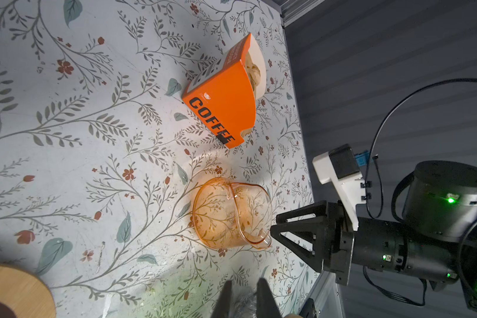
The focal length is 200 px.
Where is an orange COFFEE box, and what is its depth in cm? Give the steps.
Pixel: (221, 101)
Opposite edges: (203, 123), (266, 71)
Span in pixels = sqrt((266 - 203)**2 + (123 - 71)**2) = 82 px
True span ~ 11.7 cm
Distance from the camera = focal length * true span / span in pixels = 200 * 11.7 / 82 = 28.5 cm
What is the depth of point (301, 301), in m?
0.506
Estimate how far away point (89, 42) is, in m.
0.215
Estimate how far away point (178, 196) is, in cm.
27.9
